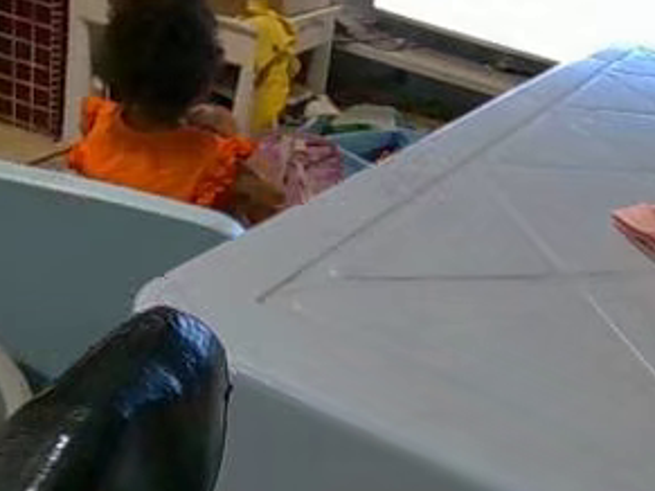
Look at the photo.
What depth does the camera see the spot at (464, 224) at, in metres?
~0.334 metres

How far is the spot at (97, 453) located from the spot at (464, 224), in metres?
~0.271 metres

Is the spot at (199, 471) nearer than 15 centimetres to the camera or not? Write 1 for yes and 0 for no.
1

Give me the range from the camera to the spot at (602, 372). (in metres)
~0.250 metres

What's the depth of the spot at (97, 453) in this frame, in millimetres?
~73 millimetres

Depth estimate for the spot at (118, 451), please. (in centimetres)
~7.4 centimetres

